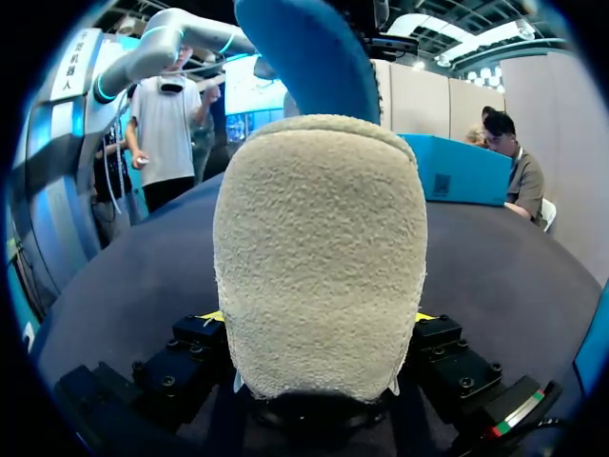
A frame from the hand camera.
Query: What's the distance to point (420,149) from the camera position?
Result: 37.6 centimetres
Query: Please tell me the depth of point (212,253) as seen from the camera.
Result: 21.7 centimetres
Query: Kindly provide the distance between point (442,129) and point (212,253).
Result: 263.3 centimetres
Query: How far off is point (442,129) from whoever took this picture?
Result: 183.2 centimetres
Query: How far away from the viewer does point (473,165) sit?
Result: 33.6 centimetres
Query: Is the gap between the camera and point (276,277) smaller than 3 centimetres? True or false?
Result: false
